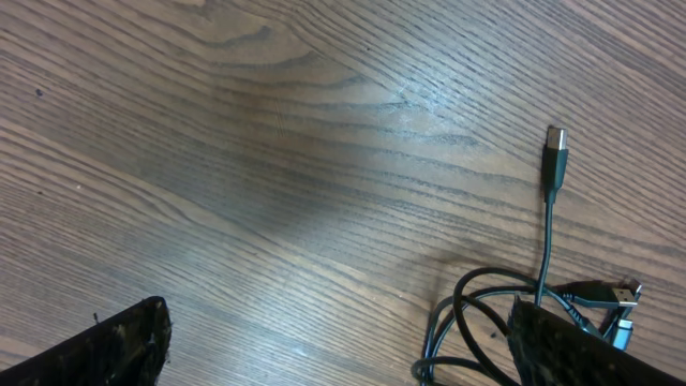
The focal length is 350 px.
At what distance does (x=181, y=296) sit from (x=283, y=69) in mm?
177

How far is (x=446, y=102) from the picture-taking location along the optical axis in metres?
0.219

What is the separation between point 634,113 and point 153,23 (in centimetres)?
30.4

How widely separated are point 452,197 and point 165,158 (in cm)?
19.1

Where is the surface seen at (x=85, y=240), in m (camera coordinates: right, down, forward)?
(-0.179, 0.033, 0.238)

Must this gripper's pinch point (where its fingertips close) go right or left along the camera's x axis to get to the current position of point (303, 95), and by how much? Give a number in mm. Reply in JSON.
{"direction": "left", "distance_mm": 24}

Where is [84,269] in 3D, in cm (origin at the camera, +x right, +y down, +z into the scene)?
(-18.4, 5.4, 24.5)

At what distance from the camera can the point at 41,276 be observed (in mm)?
245

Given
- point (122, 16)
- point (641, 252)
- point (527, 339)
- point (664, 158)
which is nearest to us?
point (527, 339)

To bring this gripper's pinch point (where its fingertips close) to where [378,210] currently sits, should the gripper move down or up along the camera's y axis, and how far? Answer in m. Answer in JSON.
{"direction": "up", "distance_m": 0.022}

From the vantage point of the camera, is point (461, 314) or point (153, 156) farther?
point (461, 314)

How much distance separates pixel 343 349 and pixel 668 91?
0.284m

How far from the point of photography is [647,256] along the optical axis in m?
0.256

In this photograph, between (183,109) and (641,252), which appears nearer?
(183,109)

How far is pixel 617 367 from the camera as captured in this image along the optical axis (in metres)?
0.061

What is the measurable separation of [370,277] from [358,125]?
109 millimetres

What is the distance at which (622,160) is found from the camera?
0.233m

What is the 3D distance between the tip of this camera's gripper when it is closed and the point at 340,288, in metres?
0.164

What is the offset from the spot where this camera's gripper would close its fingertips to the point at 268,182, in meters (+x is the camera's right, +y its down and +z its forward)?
(-0.049, -0.041, 0.135)

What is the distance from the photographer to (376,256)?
249mm

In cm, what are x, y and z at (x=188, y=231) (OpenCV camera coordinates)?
(-10.7, 2.6, 23.9)

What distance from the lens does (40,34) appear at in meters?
0.201

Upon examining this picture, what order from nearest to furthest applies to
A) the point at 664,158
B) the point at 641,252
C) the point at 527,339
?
1. the point at 527,339
2. the point at 664,158
3. the point at 641,252

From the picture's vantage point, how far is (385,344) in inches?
10.67

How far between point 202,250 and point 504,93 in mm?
226

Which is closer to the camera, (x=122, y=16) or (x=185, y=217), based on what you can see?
(x=122, y=16)

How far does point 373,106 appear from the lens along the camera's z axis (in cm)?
21.8
